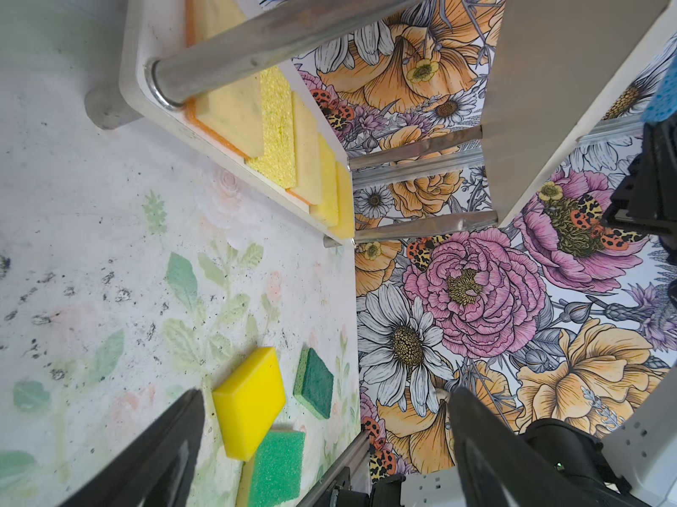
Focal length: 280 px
the point at (143, 230) distance to camera (meters)	0.226
the point at (646, 165) distance to camera (meters)	0.230
the point at (504, 478) distance to camera (meters)	0.075
